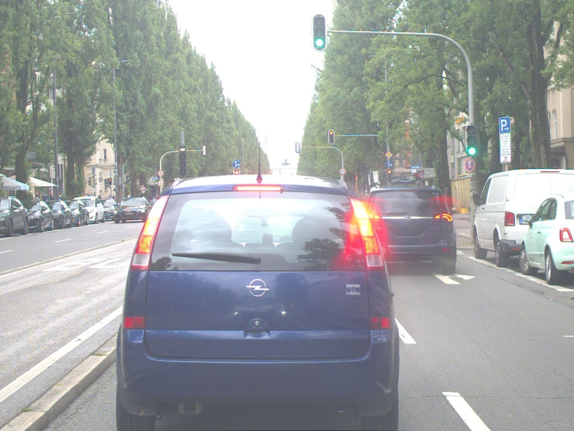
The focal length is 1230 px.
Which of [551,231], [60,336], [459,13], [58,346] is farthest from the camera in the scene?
[459,13]

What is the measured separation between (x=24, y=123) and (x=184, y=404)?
211 ft

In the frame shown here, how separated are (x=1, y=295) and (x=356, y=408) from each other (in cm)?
1131

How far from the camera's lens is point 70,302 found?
15781 millimetres

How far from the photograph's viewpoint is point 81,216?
6269 cm

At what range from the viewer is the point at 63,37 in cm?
7713

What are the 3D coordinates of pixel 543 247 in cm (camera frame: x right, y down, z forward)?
(444, 55, 2126)

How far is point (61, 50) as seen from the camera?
77120mm

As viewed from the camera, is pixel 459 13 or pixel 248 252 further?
pixel 459 13

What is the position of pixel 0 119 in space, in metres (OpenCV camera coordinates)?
(-16.13, -5.39, 69.27)

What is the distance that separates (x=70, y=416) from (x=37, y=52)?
212 feet

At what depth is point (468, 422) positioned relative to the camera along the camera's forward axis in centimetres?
818

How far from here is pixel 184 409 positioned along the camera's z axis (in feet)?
22.5

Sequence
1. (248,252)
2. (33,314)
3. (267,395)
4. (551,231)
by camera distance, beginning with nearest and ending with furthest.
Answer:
1. (267,395)
2. (248,252)
3. (33,314)
4. (551,231)

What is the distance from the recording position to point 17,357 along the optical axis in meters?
10.6

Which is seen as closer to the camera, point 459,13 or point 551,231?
point 551,231

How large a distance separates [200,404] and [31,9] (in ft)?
216

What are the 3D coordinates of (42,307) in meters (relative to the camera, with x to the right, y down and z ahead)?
(-2.98, 1.12, 15.03)

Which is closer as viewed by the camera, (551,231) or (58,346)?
(58,346)

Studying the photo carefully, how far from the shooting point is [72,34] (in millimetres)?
76705

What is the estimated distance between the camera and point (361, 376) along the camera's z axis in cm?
682

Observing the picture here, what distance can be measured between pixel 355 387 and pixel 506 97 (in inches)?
1639

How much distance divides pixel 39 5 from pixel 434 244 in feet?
170
